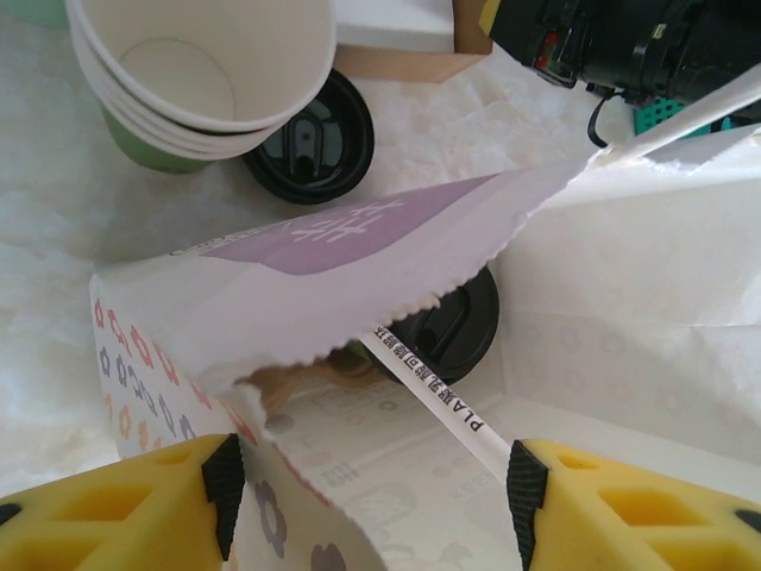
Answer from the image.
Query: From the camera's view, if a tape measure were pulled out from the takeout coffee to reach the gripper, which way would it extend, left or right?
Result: left
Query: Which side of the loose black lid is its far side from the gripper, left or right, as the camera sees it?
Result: left
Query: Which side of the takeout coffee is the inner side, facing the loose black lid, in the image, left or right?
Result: left
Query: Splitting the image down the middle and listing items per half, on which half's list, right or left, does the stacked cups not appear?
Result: right
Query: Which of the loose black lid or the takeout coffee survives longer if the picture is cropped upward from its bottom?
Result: the loose black lid
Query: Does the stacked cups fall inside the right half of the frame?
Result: no
